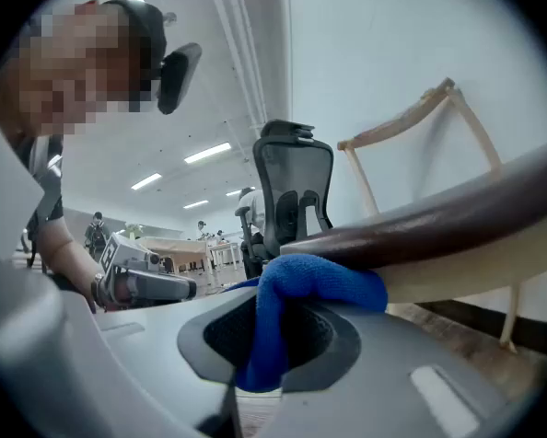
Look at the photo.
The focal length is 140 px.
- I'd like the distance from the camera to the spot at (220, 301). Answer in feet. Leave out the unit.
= 0.2
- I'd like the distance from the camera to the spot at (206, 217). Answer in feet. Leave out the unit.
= 18.3
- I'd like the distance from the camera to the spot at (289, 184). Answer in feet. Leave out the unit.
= 2.4
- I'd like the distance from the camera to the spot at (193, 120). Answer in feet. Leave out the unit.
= 8.7
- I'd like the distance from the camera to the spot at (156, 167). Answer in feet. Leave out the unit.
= 11.3
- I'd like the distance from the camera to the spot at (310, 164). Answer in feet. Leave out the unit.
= 2.5
